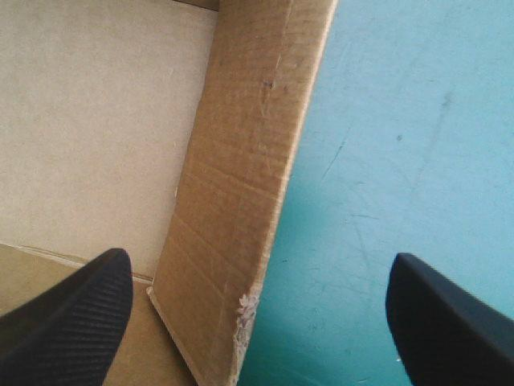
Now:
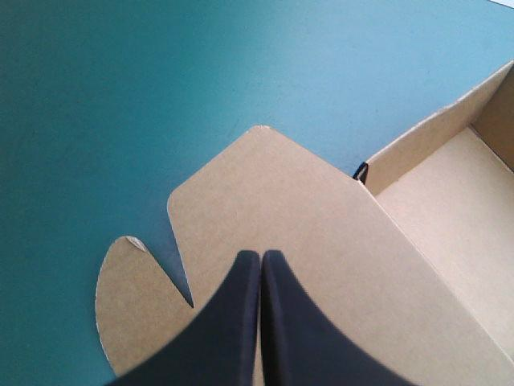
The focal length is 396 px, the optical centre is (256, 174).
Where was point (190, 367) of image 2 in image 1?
on the gripper
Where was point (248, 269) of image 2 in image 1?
on the gripper
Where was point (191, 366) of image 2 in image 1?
on the gripper
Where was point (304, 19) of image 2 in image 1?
out of view
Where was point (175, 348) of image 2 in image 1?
on the gripper
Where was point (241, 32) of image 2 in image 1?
out of view
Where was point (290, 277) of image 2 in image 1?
on the gripper
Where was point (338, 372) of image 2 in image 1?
on the gripper
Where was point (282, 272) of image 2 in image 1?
on the gripper
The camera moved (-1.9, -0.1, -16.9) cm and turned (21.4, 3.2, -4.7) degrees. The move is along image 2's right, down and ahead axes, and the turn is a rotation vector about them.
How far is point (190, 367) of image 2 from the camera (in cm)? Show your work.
In image 1: it moves with the camera, so can't triangulate
Estimated depth ≈ 6.3 cm
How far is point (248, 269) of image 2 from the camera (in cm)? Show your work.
In image 1: it moves with the camera, so can't triangulate
Estimated depth ≈ 10.3 cm
